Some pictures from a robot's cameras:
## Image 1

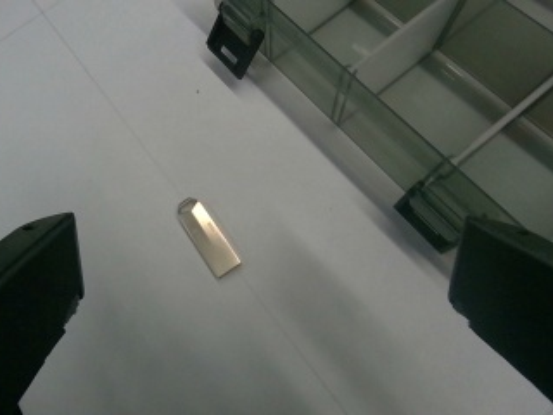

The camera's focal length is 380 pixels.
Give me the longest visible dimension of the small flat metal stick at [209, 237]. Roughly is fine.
0.04 m.

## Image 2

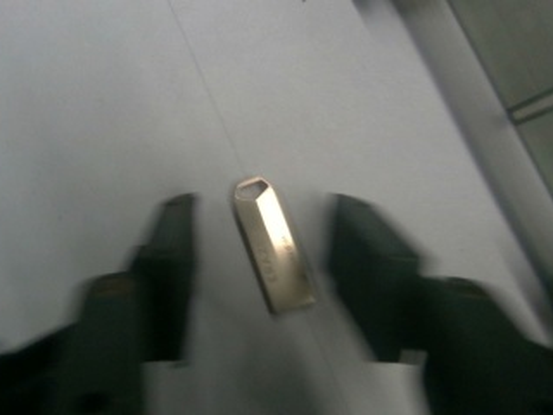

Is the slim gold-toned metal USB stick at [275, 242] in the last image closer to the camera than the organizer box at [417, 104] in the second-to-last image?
Yes.

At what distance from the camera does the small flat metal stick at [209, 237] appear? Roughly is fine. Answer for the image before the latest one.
0.17 m.

